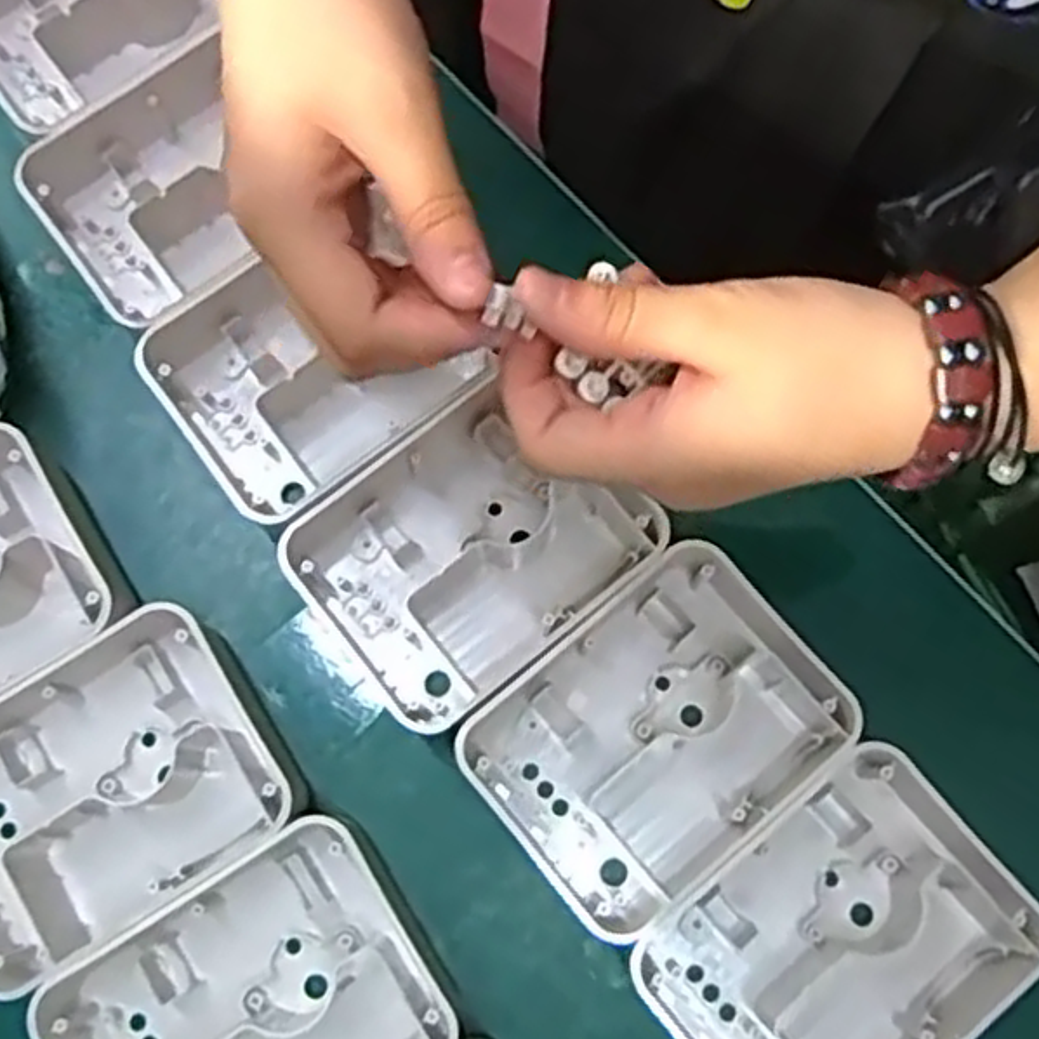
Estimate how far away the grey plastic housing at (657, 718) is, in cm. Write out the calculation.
Edge pixels: (526, 854), (785, 623)
Physical size ≈ 13.3 cm
Apparent size = √((785 - 526)² + (854 - 623)²) = 347 px
Focal length ≈ 1090 px
Depth = focal length × physical size / apparent size = 1090 × 13.3 / 347 = 41.8 cm
